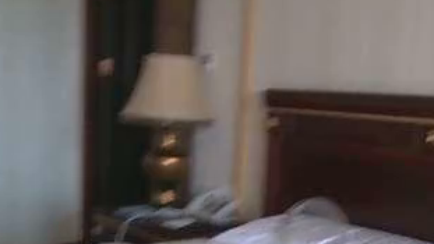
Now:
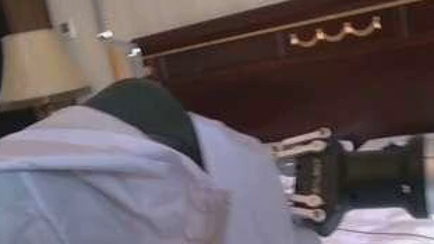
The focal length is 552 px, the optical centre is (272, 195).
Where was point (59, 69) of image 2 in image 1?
[189, 97]
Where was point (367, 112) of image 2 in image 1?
out of view
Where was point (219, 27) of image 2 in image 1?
[359, 102]
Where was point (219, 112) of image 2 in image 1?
[332, 185]
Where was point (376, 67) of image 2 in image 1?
out of view
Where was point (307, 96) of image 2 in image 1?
[430, 197]
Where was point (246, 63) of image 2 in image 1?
[375, 145]
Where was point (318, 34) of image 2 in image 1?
out of view
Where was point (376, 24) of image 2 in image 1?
out of view
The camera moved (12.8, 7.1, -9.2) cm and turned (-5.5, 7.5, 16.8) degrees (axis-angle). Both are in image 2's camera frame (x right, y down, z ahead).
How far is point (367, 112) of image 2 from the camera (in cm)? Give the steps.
In image 1: out of view, so can't triangulate
Depth by eye ≈ 202.2 cm
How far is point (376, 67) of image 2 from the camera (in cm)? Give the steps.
In image 1: out of view, so can't triangulate
Depth by eye ≈ 194.2 cm
